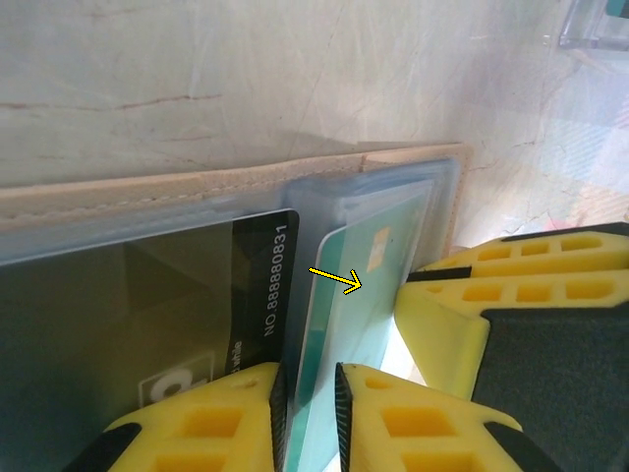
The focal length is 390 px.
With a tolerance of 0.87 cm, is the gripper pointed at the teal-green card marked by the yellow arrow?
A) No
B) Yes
A
